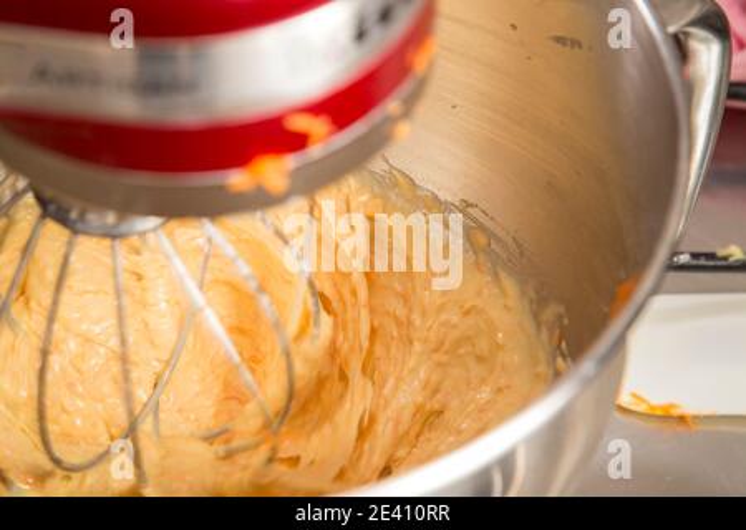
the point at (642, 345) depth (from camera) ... 60.7 centimetres
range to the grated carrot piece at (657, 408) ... 59.9 centimetres
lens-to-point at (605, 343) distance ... 43.8 centimetres
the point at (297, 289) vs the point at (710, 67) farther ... the point at (297, 289)
